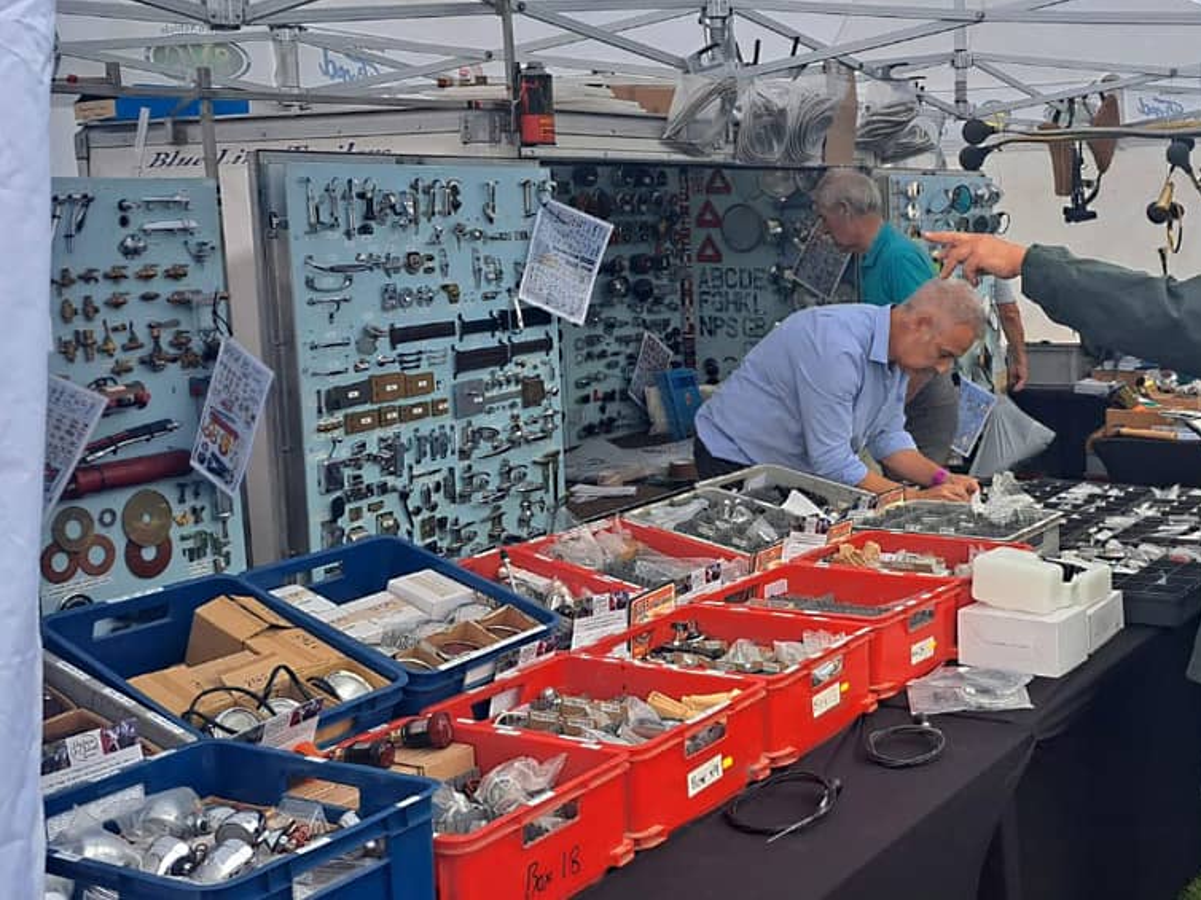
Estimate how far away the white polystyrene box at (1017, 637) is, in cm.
307.8
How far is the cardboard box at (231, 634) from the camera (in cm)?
285.7
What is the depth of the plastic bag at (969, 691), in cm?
290.0
